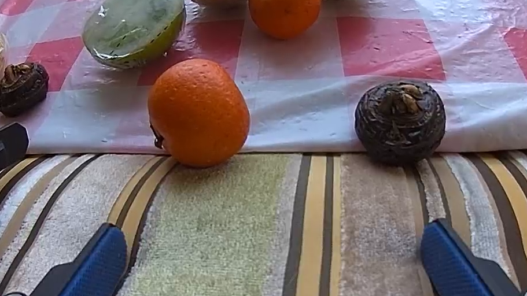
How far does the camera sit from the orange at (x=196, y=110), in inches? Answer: about 5.0 inches
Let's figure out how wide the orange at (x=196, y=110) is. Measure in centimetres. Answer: about 3.8 centimetres
